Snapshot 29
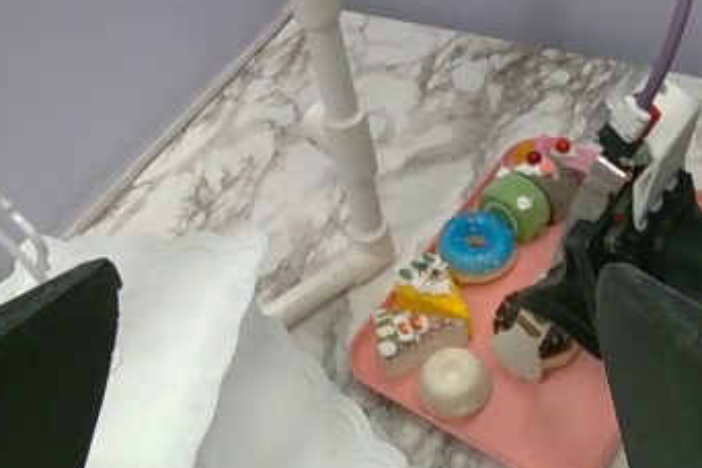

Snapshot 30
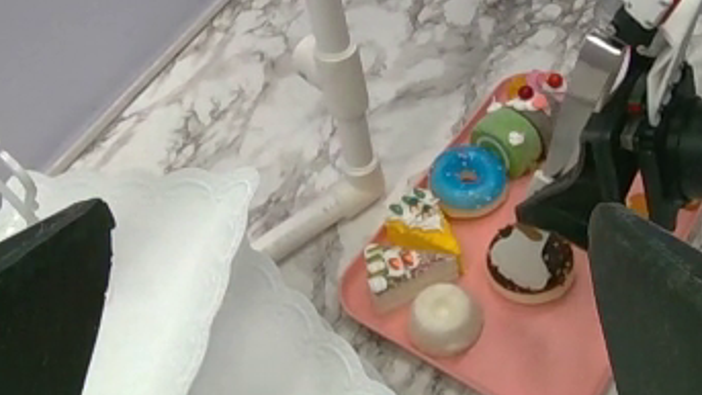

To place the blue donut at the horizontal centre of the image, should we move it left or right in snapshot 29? left
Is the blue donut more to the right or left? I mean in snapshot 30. right
